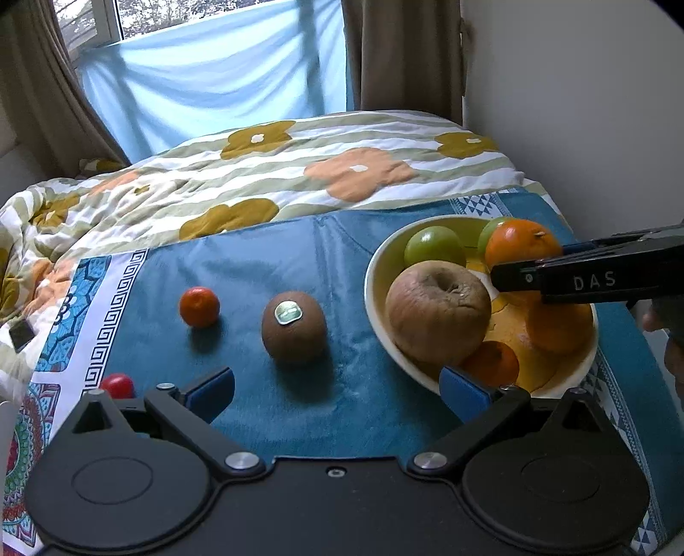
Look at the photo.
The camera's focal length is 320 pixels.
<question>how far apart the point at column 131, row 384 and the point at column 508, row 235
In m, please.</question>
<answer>0.314 metres</answer>
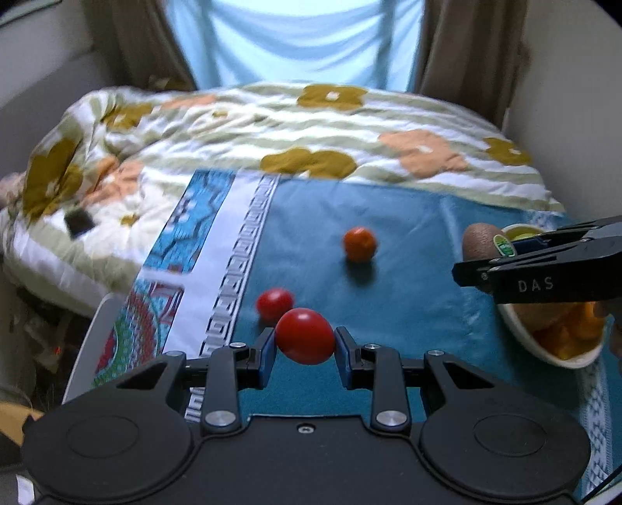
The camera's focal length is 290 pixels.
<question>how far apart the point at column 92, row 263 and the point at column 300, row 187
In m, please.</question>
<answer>0.513 metres</answer>
